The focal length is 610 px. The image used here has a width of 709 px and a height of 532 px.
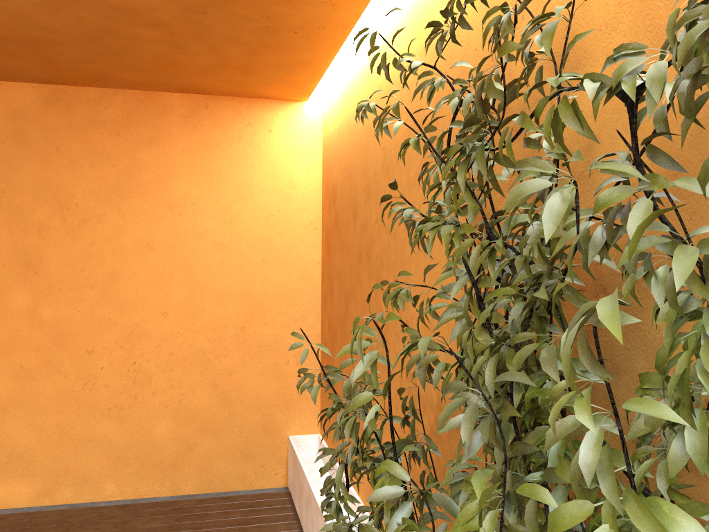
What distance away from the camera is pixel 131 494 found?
4523mm

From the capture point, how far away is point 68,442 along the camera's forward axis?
14.5 ft

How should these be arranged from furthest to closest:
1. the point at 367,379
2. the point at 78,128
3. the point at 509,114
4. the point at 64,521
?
the point at 78,128 > the point at 64,521 > the point at 509,114 > the point at 367,379

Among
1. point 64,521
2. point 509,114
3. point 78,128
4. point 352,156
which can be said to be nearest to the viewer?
point 509,114

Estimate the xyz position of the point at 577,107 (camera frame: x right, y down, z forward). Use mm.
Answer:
(341, -243, 938)

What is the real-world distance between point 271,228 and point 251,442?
166 centimetres

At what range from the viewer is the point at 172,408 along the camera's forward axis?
4.58 m

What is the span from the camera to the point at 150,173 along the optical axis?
451 cm

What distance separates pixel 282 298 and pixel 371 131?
1.84 m

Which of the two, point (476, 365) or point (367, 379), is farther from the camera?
point (367, 379)

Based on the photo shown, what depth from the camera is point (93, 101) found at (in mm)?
4414

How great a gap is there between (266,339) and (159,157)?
1.58 metres

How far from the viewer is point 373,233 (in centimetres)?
329

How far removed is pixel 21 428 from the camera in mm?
4345

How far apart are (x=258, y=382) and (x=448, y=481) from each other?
11.1 ft

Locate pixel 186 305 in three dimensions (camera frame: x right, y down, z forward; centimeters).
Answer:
(-125, 30, 459)

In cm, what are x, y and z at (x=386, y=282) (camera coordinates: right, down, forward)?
(10, 5, 186)

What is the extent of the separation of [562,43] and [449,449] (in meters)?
1.42

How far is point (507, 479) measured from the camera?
3.50 feet

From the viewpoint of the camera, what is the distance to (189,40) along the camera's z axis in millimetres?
3434

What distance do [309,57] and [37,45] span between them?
1.57 metres

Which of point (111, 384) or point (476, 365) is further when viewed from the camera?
point (111, 384)
